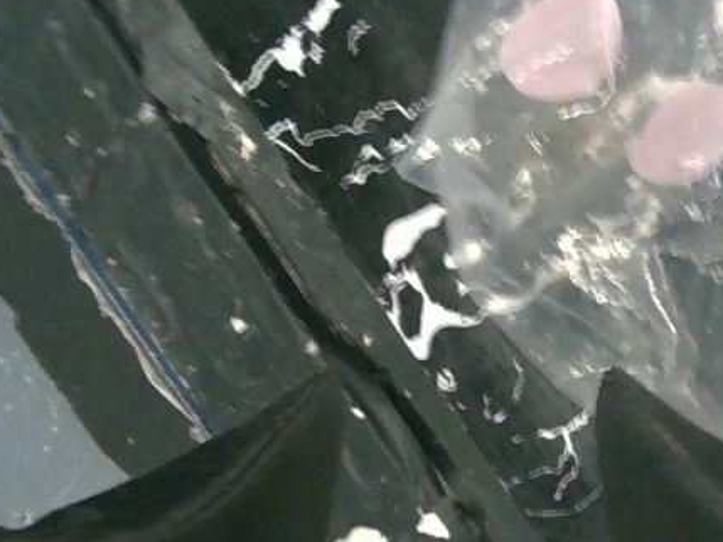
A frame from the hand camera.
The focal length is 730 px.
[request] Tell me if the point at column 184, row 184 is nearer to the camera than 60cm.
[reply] yes
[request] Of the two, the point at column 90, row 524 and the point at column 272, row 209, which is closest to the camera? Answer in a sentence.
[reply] Between the point at column 90, row 524 and the point at column 272, row 209, the lens is nearest to the point at column 90, row 524.
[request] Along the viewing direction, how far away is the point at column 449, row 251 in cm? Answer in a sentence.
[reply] The distance from the camera to the point at column 449, row 251 is 21.5cm.
